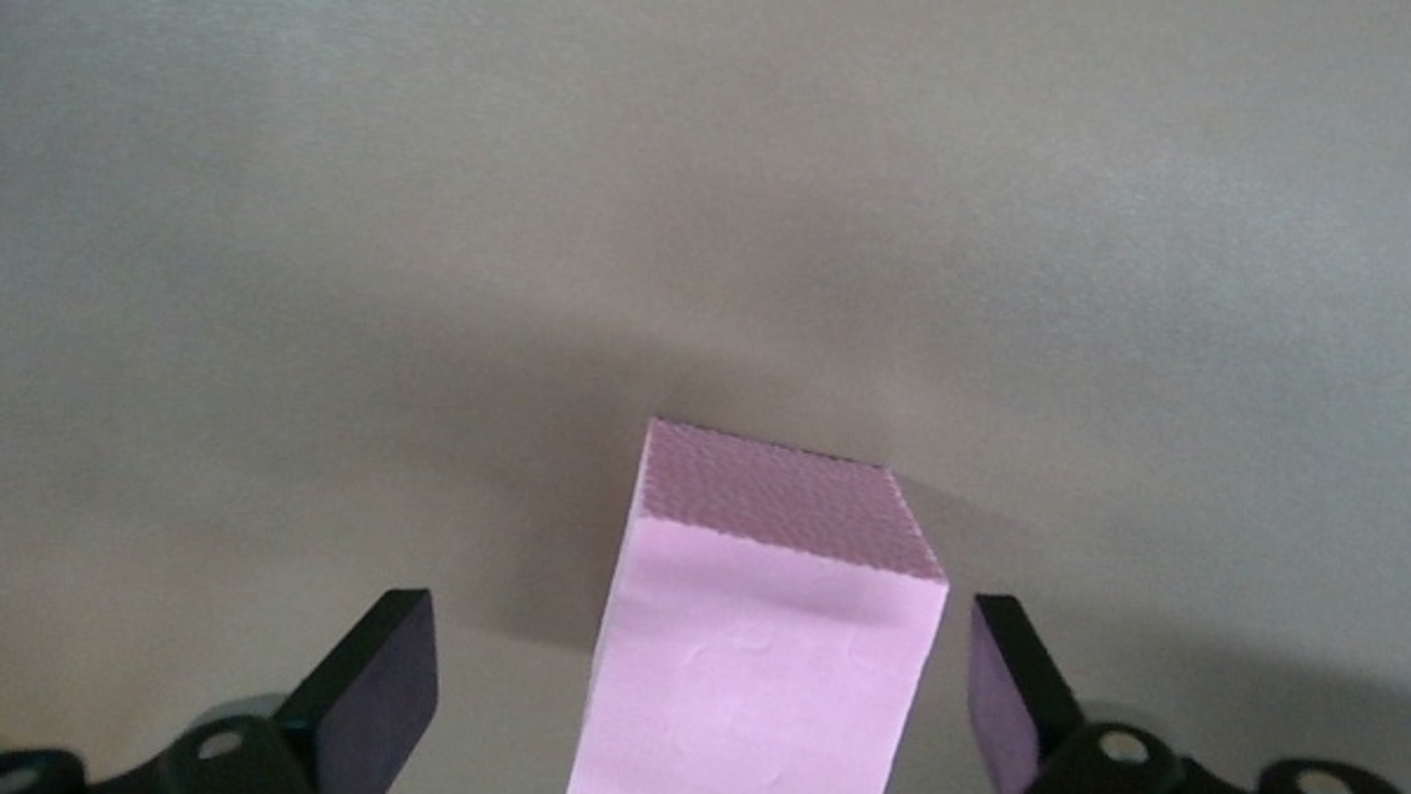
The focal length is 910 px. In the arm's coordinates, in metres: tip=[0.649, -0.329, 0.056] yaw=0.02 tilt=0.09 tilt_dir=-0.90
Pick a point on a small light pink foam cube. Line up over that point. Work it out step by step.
Small light pink foam cube: pixel (780, 586)
Going straight down, the gripper lands at: (701, 638)
Offset right in the image ~ 0.014 m
Offset up in the image ~ 0.010 m
Image right, in the arm's axes = (cos(yaw), sin(yaw)) = (cos(0.02), sin(0.02)) = (1.000, 0.020)
Image up, in the arm's axes = (-sin(yaw), cos(yaw)) = (-0.020, 1.000)
Move = offset right * image right + offset up * image up = 0.014 * (1.000, 0.020) + 0.010 * (-0.020, 1.000) = (0.014, 0.010) m
Target = tip + move = (0.649, -0.329) + (0.014, 0.010) = (0.663, -0.319) m
Distance to move = sqrt(0.014**2 + 0.010**2) = 0.017 m
Lined up before the move (within 0.02 m)? 0.017 < 0.02, so yes
